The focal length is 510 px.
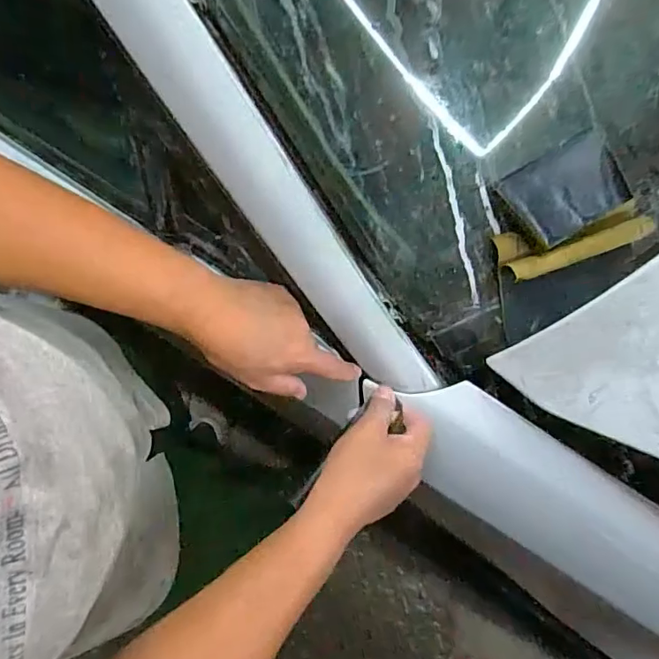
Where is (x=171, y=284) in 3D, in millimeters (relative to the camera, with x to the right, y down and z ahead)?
(-118, -33, 377)

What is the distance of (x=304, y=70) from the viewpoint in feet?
1.203

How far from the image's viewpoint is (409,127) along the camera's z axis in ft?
1.305

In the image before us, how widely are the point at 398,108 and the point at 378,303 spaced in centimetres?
15.5

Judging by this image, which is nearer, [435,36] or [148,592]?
[435,36]

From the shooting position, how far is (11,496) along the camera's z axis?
27.3 cm

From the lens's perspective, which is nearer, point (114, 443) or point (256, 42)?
point (256, 42)

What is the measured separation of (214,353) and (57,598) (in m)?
0.191

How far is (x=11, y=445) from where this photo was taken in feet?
0.892

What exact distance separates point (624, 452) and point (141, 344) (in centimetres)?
67.9

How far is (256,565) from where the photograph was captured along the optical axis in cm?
38.7

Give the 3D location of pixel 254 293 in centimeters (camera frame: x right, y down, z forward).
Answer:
(-6.3, -3.0, 42.4)

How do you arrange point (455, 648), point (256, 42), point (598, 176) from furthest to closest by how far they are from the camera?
point (455, 648) → point (598, 176) → point (256, 42)

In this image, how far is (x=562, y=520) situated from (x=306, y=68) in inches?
19.21

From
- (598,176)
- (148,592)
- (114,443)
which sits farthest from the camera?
(148,592)

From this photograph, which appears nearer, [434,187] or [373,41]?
[373,41]

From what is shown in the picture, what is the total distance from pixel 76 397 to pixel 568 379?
15.24 inches

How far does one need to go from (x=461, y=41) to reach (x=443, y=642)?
134.2 centimetres

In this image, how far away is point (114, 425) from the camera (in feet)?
1.302

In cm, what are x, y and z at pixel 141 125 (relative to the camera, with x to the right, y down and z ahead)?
(-15.0, -16.2, 40.2)

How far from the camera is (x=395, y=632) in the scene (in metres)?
1.280

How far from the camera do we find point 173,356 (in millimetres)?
838

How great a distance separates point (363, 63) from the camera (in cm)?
37.2
